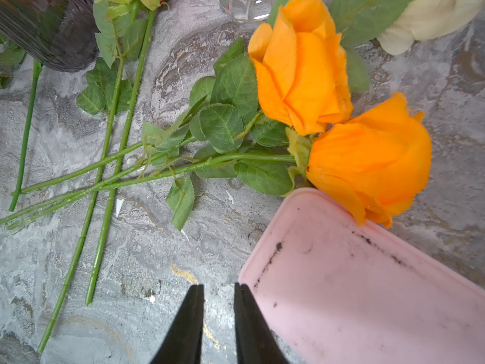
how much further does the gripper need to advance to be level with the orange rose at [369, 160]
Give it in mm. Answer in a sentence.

Projected onto the approach axis, the distance from the fingertips to the orange rose at [369, 160] comes to 38 mm.

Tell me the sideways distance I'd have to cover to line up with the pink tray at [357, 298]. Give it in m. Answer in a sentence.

To line the gripper up with the pink tray at [357, 298], it needs to move 0.080 m to the right.

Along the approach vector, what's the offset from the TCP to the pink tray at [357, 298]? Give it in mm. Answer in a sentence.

The approach-axis offset between the TCP and the pink tray at [357, 298] is 19 mm.

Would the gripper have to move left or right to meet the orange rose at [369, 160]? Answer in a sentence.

Relative to the gripper, the orange rose at [369, 160] is on the right.

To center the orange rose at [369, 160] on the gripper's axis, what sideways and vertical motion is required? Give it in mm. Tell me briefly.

You'd move 76 mm to the right and 45 mm up.

